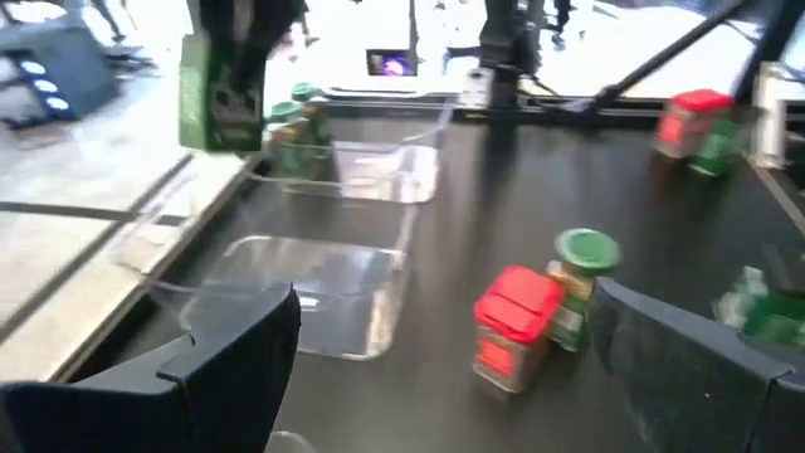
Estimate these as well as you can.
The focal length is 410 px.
the green-lidded jar at (588,251), width
45 mm
What's the distance from my viewpoint to the red-topped container at (518,303)?
306 mm
